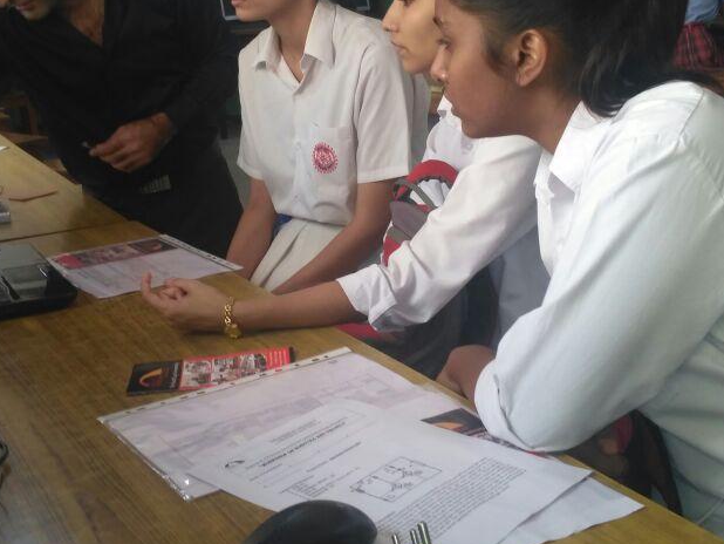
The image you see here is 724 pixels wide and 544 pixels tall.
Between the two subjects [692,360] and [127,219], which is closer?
[692,360]

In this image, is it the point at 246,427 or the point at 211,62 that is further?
the point at 211,62

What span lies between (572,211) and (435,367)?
0.56 m

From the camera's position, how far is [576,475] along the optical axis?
997 mm

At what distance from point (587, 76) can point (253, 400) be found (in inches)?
20.4

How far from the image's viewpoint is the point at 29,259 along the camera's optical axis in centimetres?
179

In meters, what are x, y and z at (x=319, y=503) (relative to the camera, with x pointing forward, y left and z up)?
(0.89, 0.04, -0.19)

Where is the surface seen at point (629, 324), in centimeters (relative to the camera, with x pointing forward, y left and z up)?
(99, -25, -5)

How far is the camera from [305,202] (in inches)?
81.6

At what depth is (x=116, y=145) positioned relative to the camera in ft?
7.04

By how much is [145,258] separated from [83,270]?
0.11 meters

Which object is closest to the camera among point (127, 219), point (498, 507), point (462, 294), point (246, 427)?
point (498, 507)

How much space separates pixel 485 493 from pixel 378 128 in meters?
1.06

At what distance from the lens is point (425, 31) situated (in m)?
1.66

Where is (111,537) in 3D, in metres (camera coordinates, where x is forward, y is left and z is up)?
(0.94, 0.22, -0.23)

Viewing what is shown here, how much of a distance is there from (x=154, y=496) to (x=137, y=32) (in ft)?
5.00

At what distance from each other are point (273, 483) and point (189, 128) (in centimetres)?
157

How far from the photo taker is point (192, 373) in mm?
1291

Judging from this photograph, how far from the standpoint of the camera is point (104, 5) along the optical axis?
2.31 metres

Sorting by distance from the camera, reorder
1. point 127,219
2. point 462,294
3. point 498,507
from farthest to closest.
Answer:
point 127,219
point 462,294
point 498,507

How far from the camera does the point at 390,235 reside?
1.68 meters

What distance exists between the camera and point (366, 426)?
1.11 meters

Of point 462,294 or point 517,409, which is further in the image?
point 462,294
